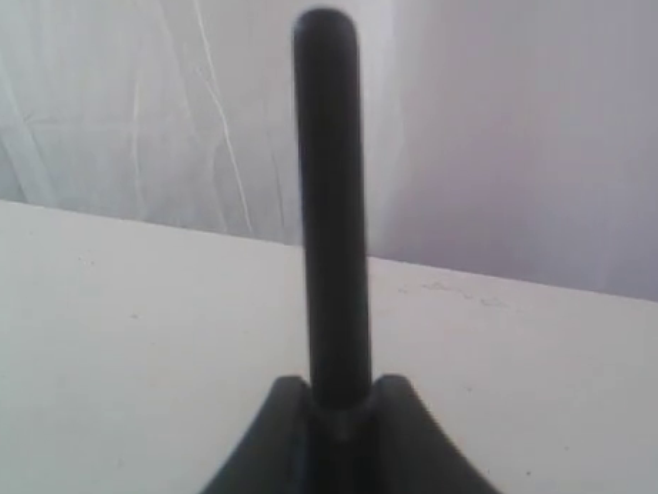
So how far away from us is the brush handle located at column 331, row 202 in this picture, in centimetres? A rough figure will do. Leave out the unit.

10

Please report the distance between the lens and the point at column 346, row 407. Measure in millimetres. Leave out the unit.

103

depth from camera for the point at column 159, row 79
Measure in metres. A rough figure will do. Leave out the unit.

0.78

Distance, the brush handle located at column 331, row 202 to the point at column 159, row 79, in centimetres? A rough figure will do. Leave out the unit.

73

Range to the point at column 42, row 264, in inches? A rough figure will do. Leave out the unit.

28

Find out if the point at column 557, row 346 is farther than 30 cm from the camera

Yes.

